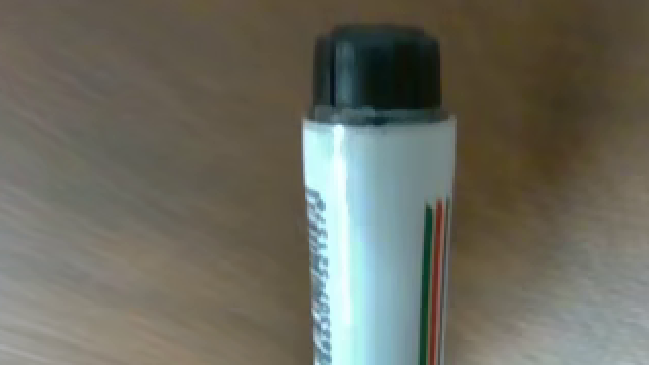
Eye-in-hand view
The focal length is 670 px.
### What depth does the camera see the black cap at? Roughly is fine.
0.07m

